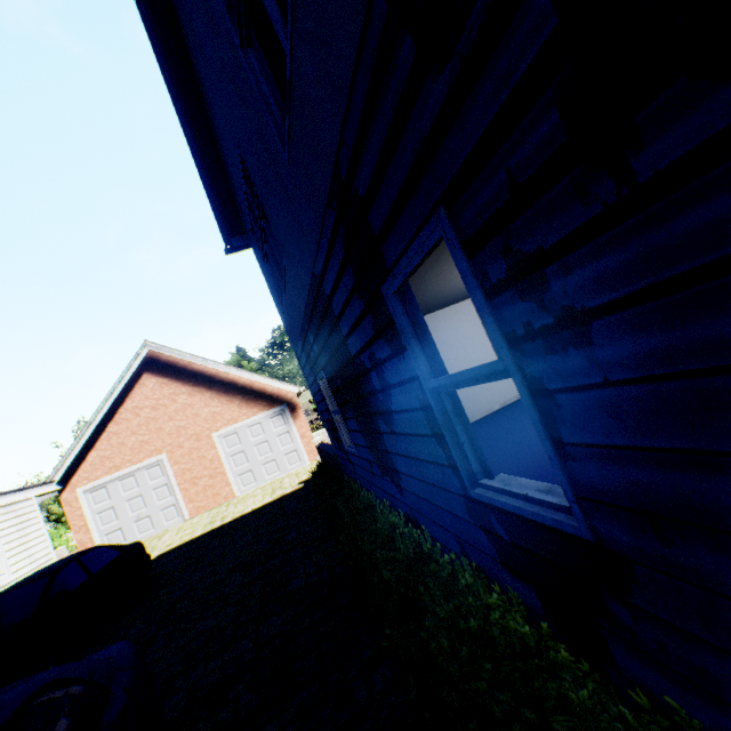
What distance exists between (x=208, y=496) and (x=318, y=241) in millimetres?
15481

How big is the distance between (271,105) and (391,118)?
8.21 ft

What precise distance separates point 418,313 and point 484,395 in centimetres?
831

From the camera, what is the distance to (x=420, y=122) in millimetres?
1579

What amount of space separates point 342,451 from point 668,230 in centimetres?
770

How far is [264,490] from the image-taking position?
15547 millimetres

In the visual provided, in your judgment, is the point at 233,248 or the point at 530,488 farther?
the point at 233,248

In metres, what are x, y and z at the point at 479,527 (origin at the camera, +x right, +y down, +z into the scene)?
(0.82, 1.16, 2.63)

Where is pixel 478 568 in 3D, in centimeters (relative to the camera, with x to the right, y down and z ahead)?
(91, 165, 297)

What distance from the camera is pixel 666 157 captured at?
0.84 m

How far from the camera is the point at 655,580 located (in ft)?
4.37

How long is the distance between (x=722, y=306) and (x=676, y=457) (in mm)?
481

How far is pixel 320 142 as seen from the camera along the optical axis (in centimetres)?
269

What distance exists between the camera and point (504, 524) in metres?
2.26

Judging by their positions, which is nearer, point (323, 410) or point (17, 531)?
point (323, 410)

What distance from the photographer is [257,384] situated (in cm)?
1719

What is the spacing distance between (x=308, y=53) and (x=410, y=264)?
5.06 feet

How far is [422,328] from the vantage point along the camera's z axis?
2637mm

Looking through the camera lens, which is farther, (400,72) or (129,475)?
(129,475)

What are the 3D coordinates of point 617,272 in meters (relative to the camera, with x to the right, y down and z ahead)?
(0.72, -0.26, 1.04)

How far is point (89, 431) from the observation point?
14922mm

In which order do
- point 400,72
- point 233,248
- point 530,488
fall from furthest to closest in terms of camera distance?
point 233,248 → point 530,488 → point 400,72

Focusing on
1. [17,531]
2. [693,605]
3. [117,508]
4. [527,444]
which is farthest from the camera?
[117,508]
